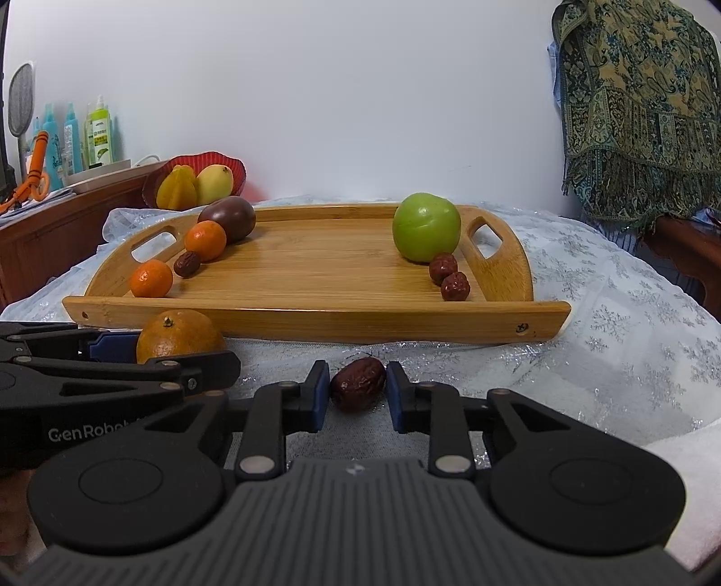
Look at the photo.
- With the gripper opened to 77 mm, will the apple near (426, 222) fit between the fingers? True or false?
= true
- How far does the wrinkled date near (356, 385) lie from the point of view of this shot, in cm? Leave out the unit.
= 15.4
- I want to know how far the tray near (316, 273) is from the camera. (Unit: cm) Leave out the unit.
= 27.1
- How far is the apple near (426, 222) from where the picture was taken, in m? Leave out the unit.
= 0.256
